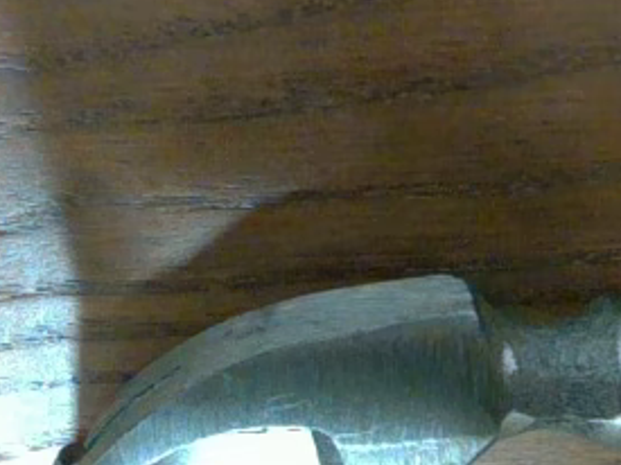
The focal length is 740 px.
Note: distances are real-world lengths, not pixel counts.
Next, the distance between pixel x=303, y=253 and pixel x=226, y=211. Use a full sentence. Measured in 3D, the distance from pixel x=303, y=253 to pixel x=226, y=211 is 0.009 meters.
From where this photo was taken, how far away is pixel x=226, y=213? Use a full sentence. The distance between the camera and pixel x=226, y=213 comes out to 0.079 meters.
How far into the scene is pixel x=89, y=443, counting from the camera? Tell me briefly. Looking through the camera, pixel x=89, y=443 is about 0.082 meters away.
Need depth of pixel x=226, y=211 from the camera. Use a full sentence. The estimated depth of pixel x=226, y=211 from the camera is 0.079 meters.
